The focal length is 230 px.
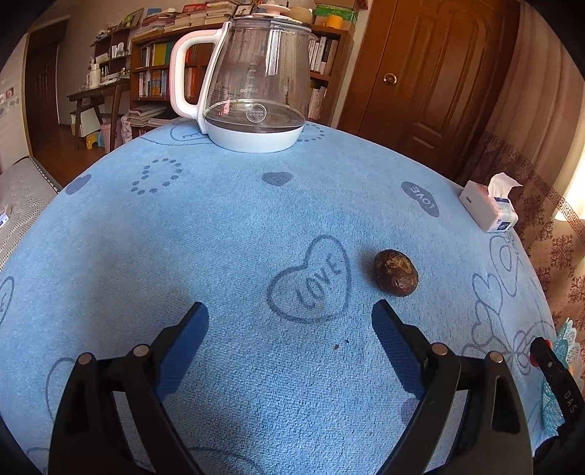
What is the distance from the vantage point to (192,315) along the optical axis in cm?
9.3

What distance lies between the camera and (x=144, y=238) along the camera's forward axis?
0.15 metres

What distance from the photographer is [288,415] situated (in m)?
0.10

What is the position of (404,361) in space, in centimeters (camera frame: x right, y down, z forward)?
(4.6, 4.8, 7.3)

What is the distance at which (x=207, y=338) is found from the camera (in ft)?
0.38

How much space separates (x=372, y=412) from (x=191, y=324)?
0.12 metres

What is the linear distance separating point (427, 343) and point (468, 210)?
1.215ft

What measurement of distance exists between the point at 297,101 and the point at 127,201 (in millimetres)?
239

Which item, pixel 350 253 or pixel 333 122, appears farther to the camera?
pixel 333 122

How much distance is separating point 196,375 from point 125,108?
2.21 metres

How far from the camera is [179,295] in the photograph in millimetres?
130

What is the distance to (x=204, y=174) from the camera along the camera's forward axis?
216 millimetres

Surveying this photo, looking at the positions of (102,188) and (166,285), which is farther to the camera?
(102,188)

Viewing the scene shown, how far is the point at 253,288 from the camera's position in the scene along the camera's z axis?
0.15 m

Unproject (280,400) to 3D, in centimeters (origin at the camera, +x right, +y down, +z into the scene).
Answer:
(-0.5, 8.8, 10.1)

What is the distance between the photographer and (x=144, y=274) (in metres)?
0.13

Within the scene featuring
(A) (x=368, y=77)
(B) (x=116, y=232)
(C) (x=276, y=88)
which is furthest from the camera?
(A) (x=368, y=77)
